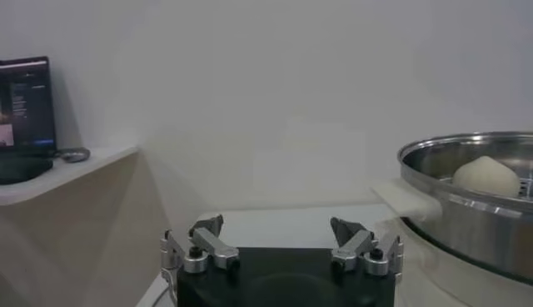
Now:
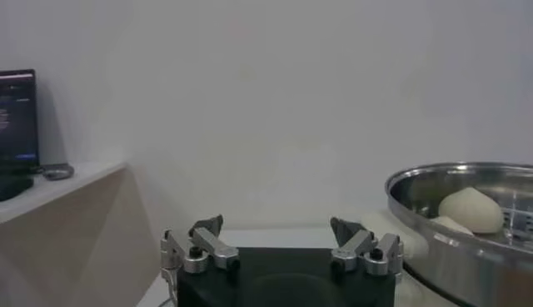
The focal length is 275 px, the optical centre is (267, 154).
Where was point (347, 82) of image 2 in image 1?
[357, 58]
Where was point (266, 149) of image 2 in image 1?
[277, 129]
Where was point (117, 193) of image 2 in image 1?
[132, 177]
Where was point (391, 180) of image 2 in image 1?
[403, 150]
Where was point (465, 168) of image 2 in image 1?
[480, 138]
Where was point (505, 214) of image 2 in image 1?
[521, 184]
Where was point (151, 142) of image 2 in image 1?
[163, 125]
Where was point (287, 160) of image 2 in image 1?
[298, 140]
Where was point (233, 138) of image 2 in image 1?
[243, 119]
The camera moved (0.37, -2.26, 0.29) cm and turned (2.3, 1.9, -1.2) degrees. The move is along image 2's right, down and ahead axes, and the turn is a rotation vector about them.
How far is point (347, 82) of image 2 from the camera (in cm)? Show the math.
In image 1: (357, 58)
Lens distortion: small
Without the rotation = (357, 58) rotated by (-2.3, -1.9, 1.2) degrees = (348, 73)
Disparity in y = 73 - 82 = -9 px, too small to triangulate
Depth by eye ≈ 66.9 cm
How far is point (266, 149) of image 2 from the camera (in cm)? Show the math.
In image 1: (277, 129)
Lens distortion: small
Without the rotation = (277, 129) rotated by (-2.3, -1.9, 1.2) degrees = (268, 140)
Disparity in y = 140 - 149 = -9 px, too small to triangulate
Depth by eye ≈ 71.5 cm
